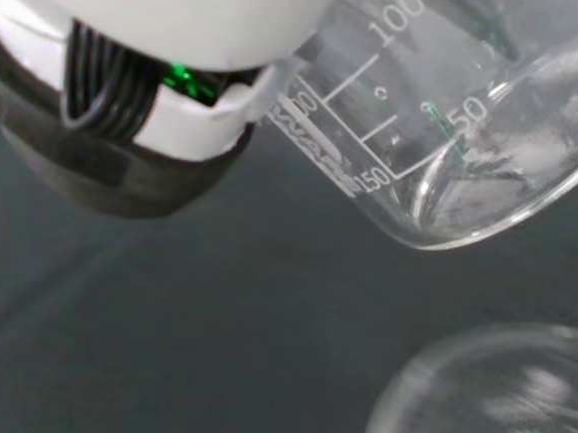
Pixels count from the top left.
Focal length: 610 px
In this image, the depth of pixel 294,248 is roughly 29.6 centimetres.
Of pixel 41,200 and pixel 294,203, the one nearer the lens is pixel 294,203.
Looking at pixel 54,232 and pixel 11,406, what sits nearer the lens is pixel 11,406.
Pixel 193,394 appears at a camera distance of 25.2 centimetres.
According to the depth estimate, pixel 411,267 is 27.1 centimetres from the camera.
